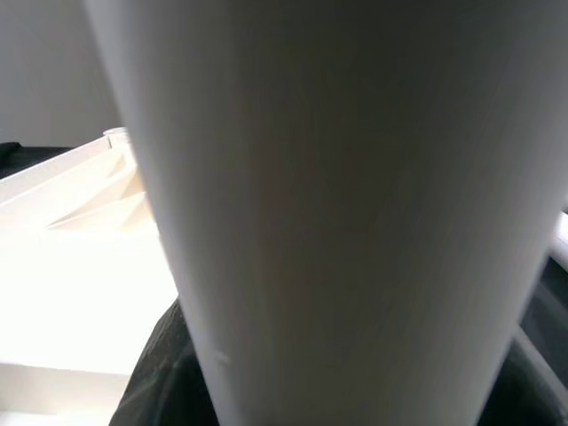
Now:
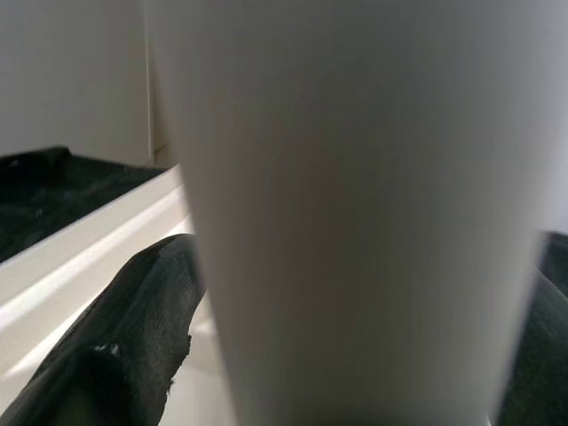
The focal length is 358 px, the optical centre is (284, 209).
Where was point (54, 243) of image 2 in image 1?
out of view
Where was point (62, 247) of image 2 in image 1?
out of view
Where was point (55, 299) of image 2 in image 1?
out of view
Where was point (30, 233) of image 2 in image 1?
out of view
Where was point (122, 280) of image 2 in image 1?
on the gripper
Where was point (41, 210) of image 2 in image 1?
out of view
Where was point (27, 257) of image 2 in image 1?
out of view
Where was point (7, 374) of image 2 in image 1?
out of view
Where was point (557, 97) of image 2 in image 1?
out of view
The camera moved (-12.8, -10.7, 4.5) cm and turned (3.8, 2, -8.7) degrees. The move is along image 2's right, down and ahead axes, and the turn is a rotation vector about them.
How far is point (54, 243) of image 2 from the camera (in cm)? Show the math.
Match in image 1: out of view, so can't triangulate
Depth ≈ 28.3 cm
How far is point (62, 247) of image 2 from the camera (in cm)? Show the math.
Match in image 1: out of view, so can't triangulate
Depth ≈ 28.3 cm
